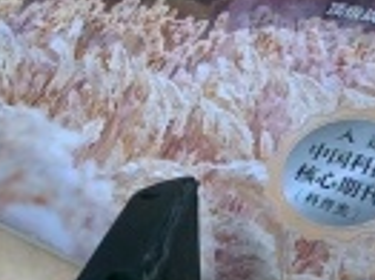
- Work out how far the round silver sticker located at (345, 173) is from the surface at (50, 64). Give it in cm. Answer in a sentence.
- The actual distance between the round silver sticker located at (345, 173) and the surface at (50, 64) is close to 10.7 cm.
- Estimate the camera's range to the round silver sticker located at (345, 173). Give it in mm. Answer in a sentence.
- The estimated depth of the round silver sticker located at (345, 173) from the camera is 124 mm.
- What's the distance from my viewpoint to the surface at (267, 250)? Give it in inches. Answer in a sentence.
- Measured from the camera, the surface at (267, 250) is 4.7 in away.
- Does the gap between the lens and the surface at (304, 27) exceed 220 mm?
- no
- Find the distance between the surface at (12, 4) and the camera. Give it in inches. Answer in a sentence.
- Seen from the camera, the surface at (12, 4) lies at a depth of 8.7 in.
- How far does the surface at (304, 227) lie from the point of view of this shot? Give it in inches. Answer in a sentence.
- The camera sees the surface at (304, 227) at a depth of 4.7 in.
